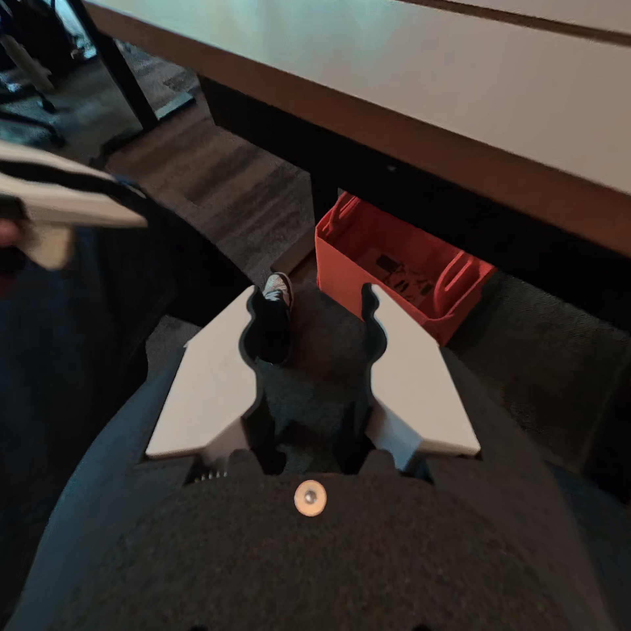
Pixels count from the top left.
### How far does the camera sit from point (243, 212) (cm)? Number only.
110.9

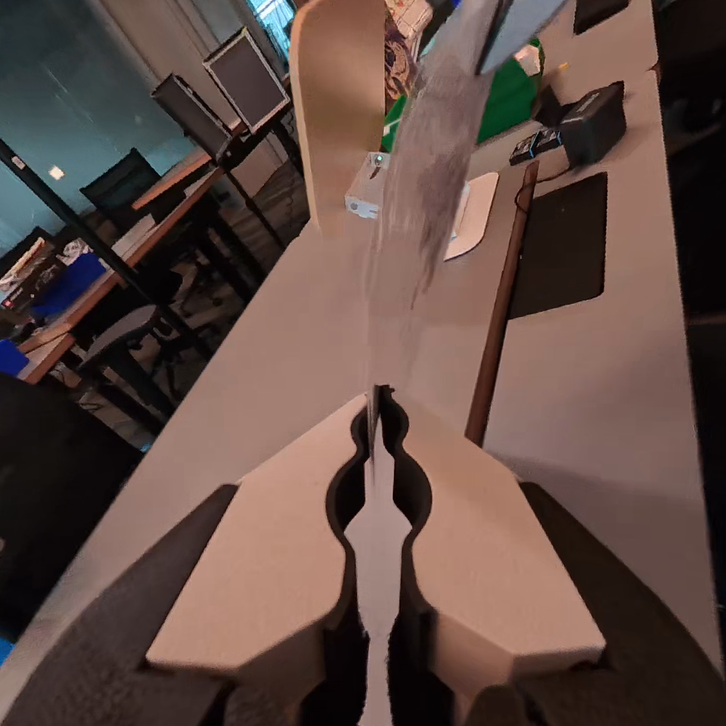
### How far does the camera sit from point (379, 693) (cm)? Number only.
29.4

